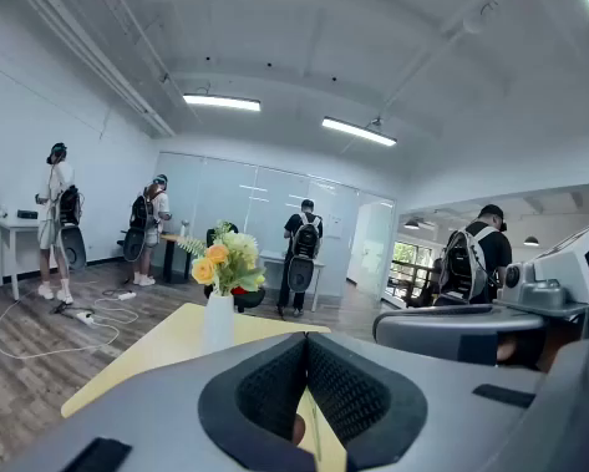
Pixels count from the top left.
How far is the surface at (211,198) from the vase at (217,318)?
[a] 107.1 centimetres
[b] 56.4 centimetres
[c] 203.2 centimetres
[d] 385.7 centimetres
[d] 385.7 centimetres
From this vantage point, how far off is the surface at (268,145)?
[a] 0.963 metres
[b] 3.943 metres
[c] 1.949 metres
[b] 3.943 metres
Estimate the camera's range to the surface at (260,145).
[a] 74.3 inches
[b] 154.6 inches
[b] 154.6 inches
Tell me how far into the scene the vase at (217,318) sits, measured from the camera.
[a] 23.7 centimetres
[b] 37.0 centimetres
[b] 37.0 centimetres
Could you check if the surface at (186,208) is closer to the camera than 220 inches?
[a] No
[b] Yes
[b] Yes
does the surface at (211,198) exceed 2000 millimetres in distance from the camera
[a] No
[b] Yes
[b] Yes
